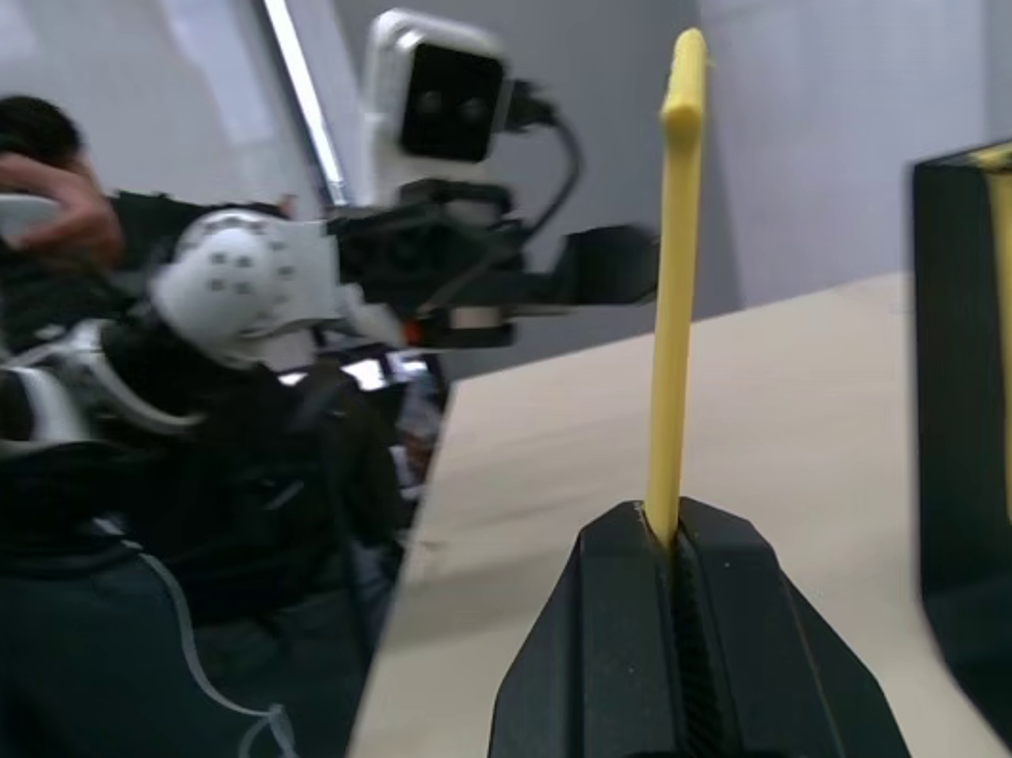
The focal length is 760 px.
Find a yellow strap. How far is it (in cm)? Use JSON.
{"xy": [682, 115], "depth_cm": 7.1}
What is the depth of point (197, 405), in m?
0.356
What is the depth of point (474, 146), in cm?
28.7
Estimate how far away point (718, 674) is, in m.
0.064
